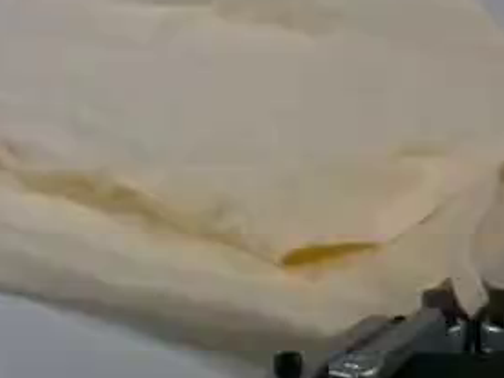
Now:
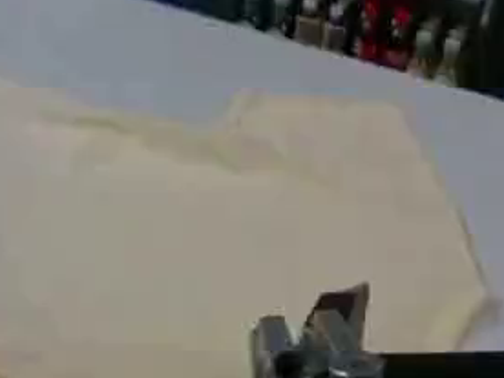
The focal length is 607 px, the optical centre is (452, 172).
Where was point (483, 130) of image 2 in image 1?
out of view
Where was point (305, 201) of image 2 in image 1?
[349, 95]
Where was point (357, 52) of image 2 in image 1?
out of view
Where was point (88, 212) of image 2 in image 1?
[114, 120]
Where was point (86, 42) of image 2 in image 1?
out of view
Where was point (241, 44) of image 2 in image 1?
out of view
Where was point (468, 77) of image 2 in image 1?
out of view
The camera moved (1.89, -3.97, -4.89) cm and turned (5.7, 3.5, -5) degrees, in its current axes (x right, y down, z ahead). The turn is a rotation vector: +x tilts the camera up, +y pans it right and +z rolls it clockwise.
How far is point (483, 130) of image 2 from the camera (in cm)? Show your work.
In image 1: out of view, so can't triangulate
Estimated depth ≈ 61.4 cm
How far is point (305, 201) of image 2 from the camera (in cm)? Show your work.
In image 1: (349, 95)
Lens distortion: small
With the camera's turn undone = (349, 95) rotated by (-5.7, -3.5, 5) degrees = (316, 145)
Disparity in y = 145 − 201 = -56 px
Pixels from centre = 145 − 172 = -27 px
Depth = (focal length × move down − pixels from centre × move ahead) ÷ disparity = (607 × (-3.97) − (-27) × (-4.89)) ÷ (-56) = (-2409.79 − 132.03) ÷ (-56) = -2541.82 ÷ (-56) = 45.4 cm
